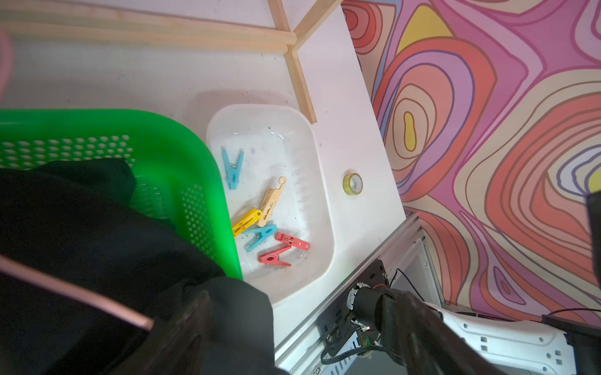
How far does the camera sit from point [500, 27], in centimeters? I'd estimate 36.7 cm.
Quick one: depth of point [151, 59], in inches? Looks like 10.8 in.
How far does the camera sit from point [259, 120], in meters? Close to 0.320 m.
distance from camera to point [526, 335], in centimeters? About 29.0 cm from the camera.
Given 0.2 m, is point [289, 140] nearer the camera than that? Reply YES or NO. NO.
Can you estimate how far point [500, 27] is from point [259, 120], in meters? That's roughly 0.448 m.
